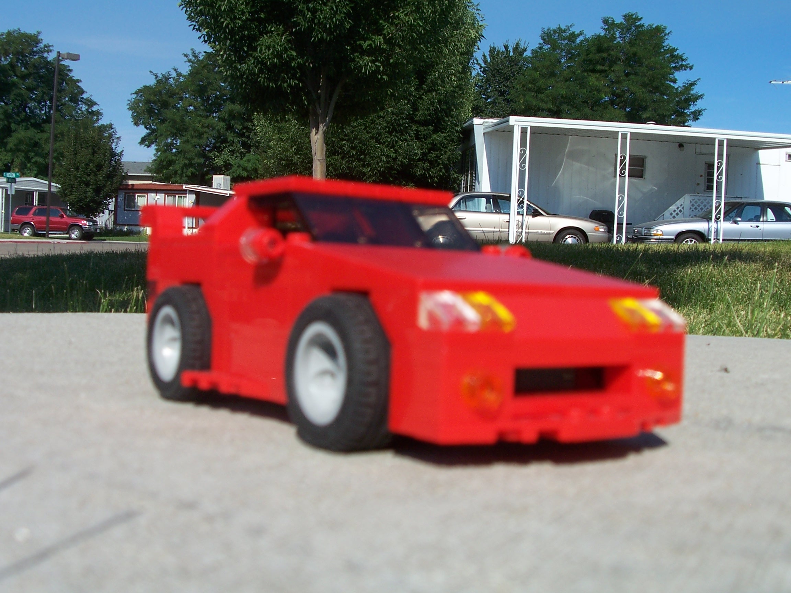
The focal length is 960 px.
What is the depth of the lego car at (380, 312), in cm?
24.7
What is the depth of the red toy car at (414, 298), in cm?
24.7
